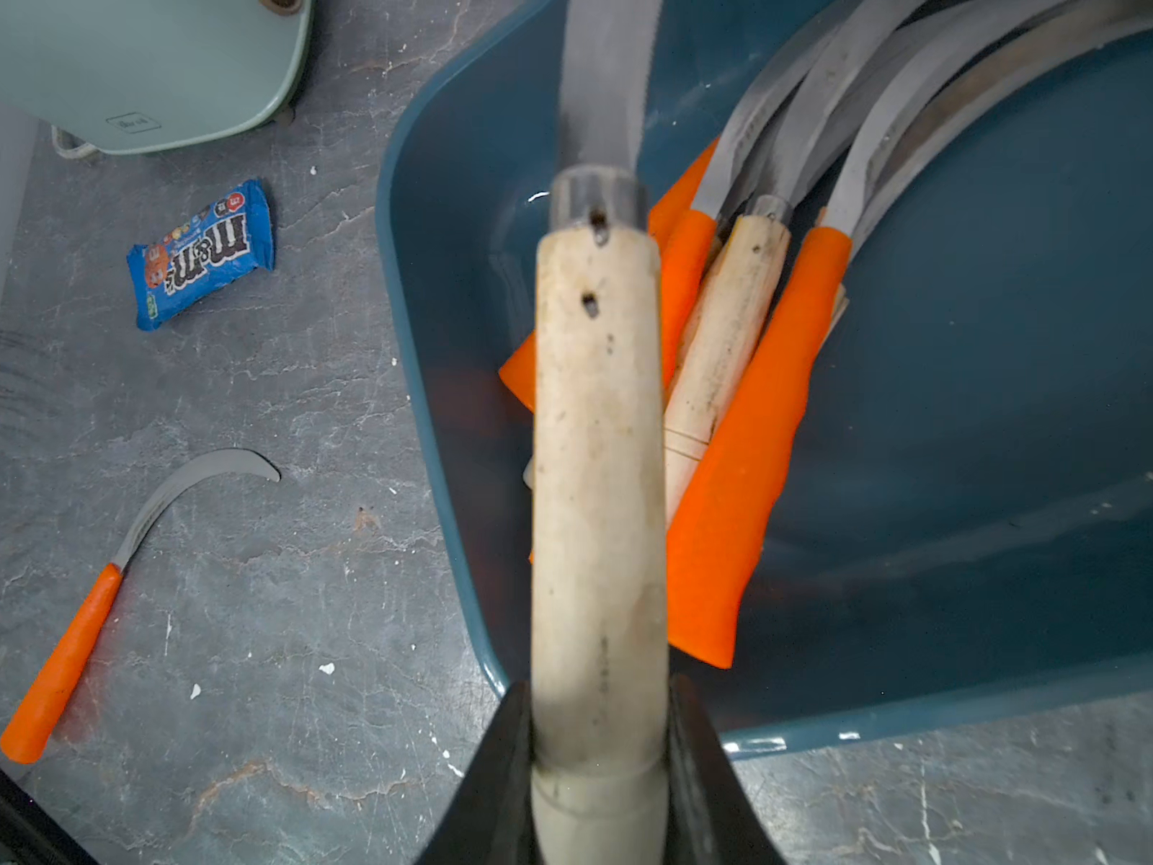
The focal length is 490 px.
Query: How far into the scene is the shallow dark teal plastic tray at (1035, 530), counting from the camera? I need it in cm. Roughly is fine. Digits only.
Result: 17
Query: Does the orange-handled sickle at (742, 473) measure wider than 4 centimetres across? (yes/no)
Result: no
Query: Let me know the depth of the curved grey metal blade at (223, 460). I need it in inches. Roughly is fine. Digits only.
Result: 13
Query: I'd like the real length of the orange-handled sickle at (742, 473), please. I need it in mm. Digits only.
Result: 138
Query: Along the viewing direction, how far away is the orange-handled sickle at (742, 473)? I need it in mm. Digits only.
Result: 156
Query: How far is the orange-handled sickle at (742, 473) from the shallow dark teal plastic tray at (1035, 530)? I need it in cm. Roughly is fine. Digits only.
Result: 11
